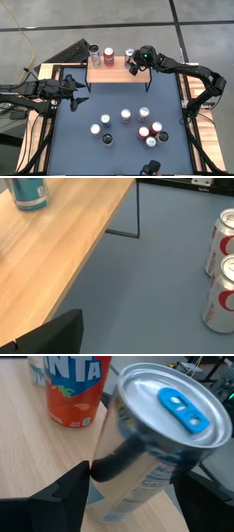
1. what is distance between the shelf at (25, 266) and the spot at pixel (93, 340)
It's about 16.5 centimeters.
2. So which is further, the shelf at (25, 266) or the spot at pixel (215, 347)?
the spot at pixel (215, 347)
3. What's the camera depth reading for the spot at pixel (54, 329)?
Close to 8.5 centimeters.
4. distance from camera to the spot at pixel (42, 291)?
28.9 centimeters.
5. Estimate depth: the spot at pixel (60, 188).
Depth: 43.9 centimeters.
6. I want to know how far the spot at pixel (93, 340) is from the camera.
40.6 centimeters, roughly.
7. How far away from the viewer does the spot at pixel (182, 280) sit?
Looks like 48.0 centimeters.
